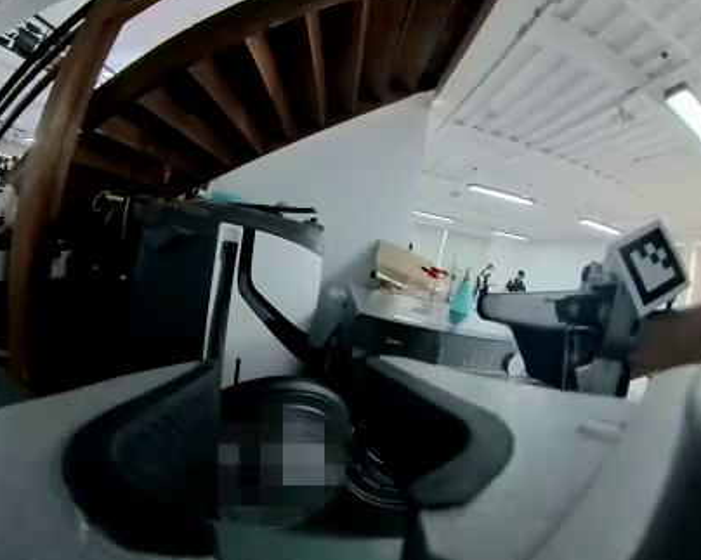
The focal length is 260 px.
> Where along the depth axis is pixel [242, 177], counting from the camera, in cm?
About 188.2 centimeters from the camera.
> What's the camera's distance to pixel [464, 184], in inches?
Pixel [464, 184] sits about 177.3 inches away.
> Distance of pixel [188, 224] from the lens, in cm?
Depth: 69.7 centimeters.
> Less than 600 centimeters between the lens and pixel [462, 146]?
yes
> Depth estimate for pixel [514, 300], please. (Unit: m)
Approximately 0.231 meters.
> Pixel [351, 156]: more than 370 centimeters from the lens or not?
no
